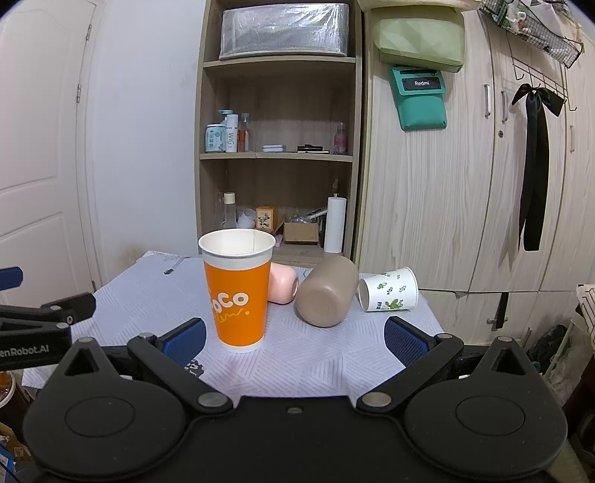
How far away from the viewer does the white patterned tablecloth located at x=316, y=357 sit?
32.4 centimeters
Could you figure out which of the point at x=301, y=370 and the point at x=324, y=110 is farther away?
The point at x=324, y=110
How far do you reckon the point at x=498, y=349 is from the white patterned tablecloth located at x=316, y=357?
27.4 centimeters
